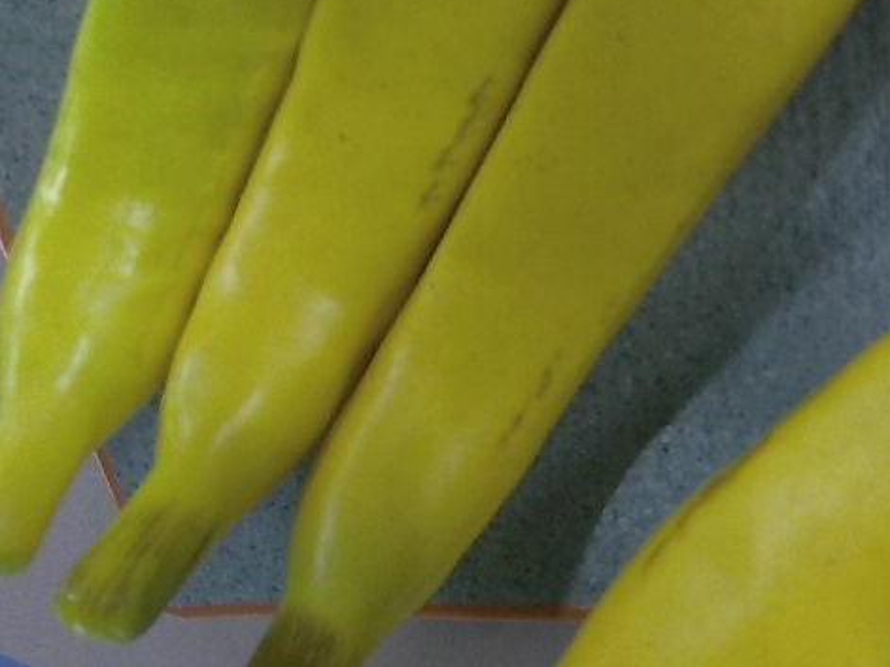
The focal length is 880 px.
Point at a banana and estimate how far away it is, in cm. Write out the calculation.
Location: (180, 61)
Opposite edges: (22, 228), (197, 286)
Size in the image = √((197 − 22)² + (286 − 228)²) = 184 px
True size ≈ 3.1 cm
Distance from the camera = focal length × true size / size in the image = 880 × 3.1 / 184 = 14.8 cm
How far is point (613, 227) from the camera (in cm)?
14.2
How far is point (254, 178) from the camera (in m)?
0.15
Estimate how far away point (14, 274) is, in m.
0.15
